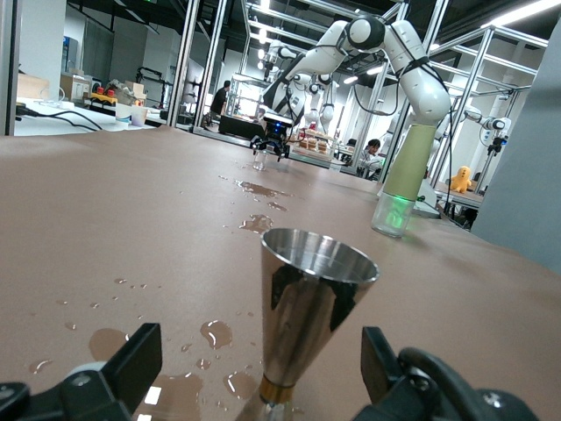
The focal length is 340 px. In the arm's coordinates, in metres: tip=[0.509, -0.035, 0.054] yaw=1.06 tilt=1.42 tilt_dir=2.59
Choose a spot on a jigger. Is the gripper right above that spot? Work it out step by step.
Jigger: at (316, 276)
Going straight down, the gripper lands at: (261, 342)
Gap right in the image ≈ 0.008 m
Gap up in the image ≈ -0.043 m (measured parallel to the ground, though from here the point appears above the landing spot)
Image right, in the arm's axes = (cos(yaw), sin(yaw)) = (cos(1.06), sin(1.06)) = (0.489, 0.872)
Image up, in the arm's axes = (-sin(yaw), cos(yaw)) = (-0.872, 0.489)
Move = gap right * image right + gap up * image up = 0.008 * (0.489, 0.872) + (-0.043) * (-0.872, 0.489) = (0.041, -0.014) m
Goal = tip + move = (0.509, -0.035) + (0.041, -0.014) = (0.550, -0.049) m
Distance to move = sqrt(0.041^2 + (-0.014)^2) = 0.043 m
Lined up (within 0.02 m)? 0.043 >= 0.02, so no
